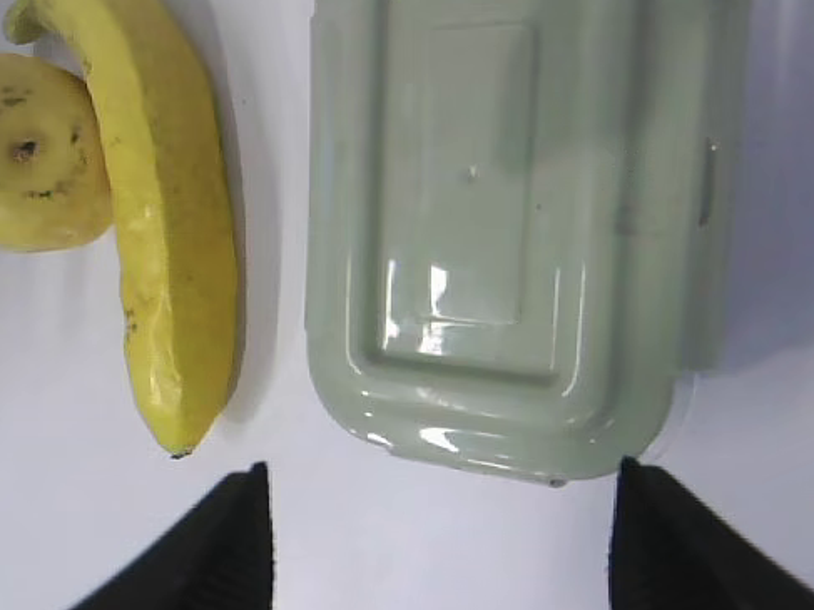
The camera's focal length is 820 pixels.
If the pear is towed to the left on screen, is it being pulled toward the banana?
A: yes
B: no
Answer: B: no
Putting the pear and the banana in a lunchbox without changing their sideways order in the image, on which side does the banana end up: right or left?
A: right
B: left
Answer: A: right
